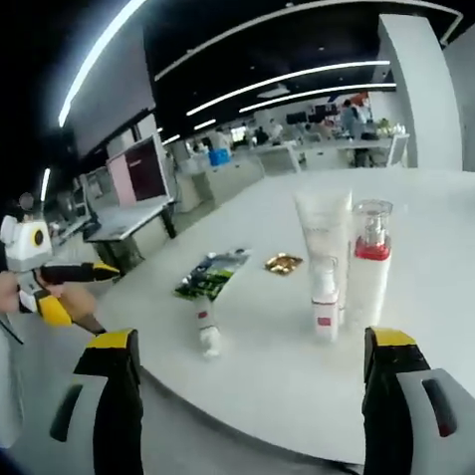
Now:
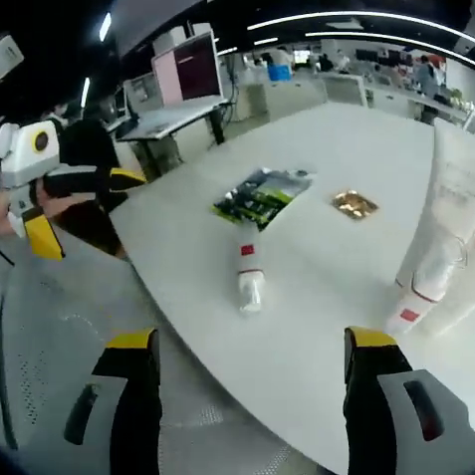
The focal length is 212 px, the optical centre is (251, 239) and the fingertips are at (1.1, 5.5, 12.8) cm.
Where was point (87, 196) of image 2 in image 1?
[75, 286]
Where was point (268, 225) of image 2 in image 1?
[217, 296]
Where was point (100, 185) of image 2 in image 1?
[86, 276]
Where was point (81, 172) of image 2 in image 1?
[70, 265]
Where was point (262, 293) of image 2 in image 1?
[218, 342]
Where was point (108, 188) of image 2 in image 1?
[92, 279]
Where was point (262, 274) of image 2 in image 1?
[216, 329]
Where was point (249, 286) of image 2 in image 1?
[208, 338]
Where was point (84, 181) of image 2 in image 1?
[72, 273]
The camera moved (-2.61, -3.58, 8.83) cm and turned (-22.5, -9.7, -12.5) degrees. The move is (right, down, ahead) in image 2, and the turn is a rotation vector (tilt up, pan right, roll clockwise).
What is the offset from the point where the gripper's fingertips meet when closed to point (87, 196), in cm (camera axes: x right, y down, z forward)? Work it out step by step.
In image 1: (75, 286)
Lens distortion: too large to triangulate
Estimated depth: about 20.5 cm
Right of the camera: about -20.9 cm
Down from the camera: about -5.4 cm
Offset = (right, down, depth) - fingertips = (-20.9, -5.4, 20.5) - (1.1, 5.5, 12.8) = (-22.0, -10.9, 7.7) cm
Would closing now pinch that exact spot? no
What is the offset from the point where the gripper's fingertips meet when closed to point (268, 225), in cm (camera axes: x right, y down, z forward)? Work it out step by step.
In image 1: (217, 296)
Lens distortion: too large to triangulate
Estimated depth: about 30.8 cm
Right of the camera = (x - centre x) * depth / focal length = (268 - 251) * 30.8 / 212 = 2.5 cm
Down from the camera = (y - centre y) * depth / focal length = (225 - 239) * 30.8 / 212 = -2.0 cm
Offset = (right, down, depth) - fingertips = (2.5, -2.0, 30.8) - (1.1, 5.5, 12.8) = (1.4, -7.5, 18.0) cm
Would closing now pinch that exact spot? no
